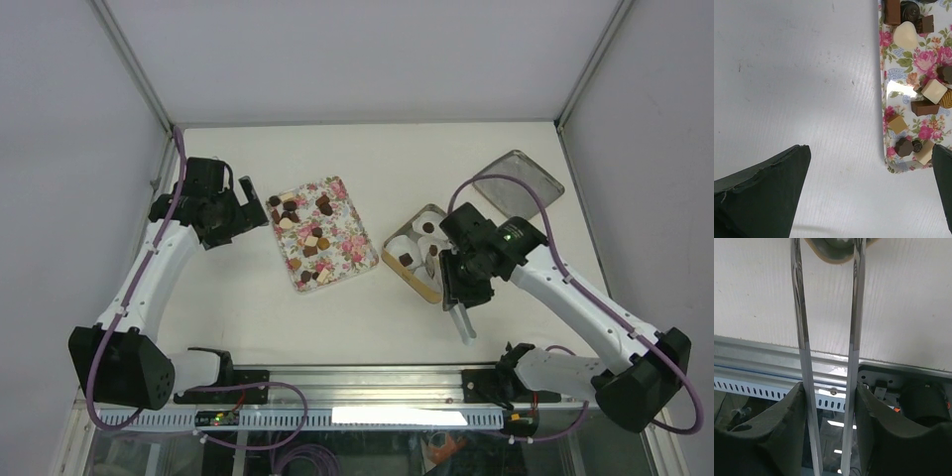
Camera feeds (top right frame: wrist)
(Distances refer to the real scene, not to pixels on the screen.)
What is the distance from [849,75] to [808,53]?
56 millimetres

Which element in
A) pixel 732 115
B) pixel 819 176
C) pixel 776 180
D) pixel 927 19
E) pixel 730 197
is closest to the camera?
pixel 730 197

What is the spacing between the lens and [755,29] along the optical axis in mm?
257

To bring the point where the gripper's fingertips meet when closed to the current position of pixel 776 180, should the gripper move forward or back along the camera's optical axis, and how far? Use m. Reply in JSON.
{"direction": "back", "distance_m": 0.040}

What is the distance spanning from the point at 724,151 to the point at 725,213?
249 millimetres

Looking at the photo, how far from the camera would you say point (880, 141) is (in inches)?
12.41

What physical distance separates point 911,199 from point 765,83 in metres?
0.293

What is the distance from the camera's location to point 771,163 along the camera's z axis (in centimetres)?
11.1

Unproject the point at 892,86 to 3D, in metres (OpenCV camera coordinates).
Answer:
(0.081, -0.045, 0.287)

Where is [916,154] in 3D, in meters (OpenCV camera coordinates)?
(0.129, 0.055, 0.316)

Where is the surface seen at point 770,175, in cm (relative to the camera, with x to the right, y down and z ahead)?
(-2.7, 2.5, 10.2)

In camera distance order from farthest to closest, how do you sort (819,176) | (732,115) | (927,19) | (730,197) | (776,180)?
(819,176) > (732,115) > (927,19) > (776,180) > (730,197)

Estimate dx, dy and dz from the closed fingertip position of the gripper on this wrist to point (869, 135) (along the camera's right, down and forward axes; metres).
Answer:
(0.028, 0.005, 0.163)

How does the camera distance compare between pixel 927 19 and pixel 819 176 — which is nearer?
pixel 927 19

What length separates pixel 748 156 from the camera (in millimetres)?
304

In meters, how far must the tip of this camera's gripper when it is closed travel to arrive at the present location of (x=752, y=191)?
0.081

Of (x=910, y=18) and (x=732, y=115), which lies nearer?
(x=910, y=18)

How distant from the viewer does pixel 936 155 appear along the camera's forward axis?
0.427ft

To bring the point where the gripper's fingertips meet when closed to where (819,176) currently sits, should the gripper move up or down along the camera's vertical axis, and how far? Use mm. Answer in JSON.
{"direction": "down", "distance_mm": 65}

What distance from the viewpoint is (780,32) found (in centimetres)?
25.9

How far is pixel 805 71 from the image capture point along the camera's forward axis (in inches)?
10.83

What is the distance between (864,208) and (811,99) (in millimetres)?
201

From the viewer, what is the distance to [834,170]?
323 millimetres

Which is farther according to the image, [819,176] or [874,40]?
[819,176]

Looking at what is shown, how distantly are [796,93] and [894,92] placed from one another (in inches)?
5.15

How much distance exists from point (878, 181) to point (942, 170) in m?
0.230

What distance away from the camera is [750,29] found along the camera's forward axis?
0.842 feet
